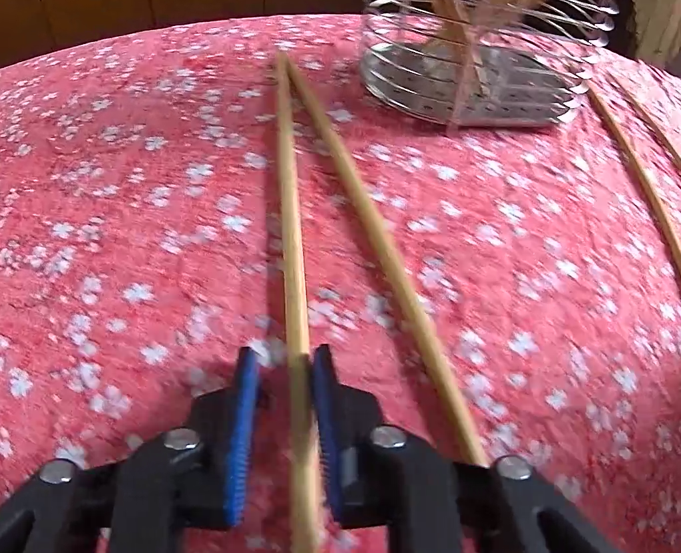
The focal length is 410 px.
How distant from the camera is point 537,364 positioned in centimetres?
13.4

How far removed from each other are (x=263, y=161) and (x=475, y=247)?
9.8cm

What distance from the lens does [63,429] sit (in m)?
0.105

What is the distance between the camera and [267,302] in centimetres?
13.9

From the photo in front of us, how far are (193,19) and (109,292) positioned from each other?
1.313 metres

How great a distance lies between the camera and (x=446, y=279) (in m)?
0.151

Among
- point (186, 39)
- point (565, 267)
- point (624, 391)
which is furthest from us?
point (186, 39)

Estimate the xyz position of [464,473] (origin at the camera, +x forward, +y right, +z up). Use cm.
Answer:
(8.0, 2.8, -4.3)

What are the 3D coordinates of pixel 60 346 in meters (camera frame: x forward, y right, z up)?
(0.120, -0.098, -0.027)

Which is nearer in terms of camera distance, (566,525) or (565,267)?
(566,525)

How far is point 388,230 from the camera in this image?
0.160 m

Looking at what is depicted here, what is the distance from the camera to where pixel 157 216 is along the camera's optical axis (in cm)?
15.5

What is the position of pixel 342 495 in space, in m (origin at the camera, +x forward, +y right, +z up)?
(0.070, 0.001, -0.041)

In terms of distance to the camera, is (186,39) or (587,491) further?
(186,39)

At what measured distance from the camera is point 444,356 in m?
0.134

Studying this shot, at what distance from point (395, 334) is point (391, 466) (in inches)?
2.59

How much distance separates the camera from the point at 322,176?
17.4cm

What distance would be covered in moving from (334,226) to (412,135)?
7.3 cm

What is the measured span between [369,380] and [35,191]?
177mm

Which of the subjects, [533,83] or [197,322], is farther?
[533,83]

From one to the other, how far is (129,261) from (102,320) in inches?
1.04

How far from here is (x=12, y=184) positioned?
16.0 cm

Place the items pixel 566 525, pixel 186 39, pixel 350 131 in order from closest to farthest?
pixel 566 525 < pixel 350 131 < pixel 186 39
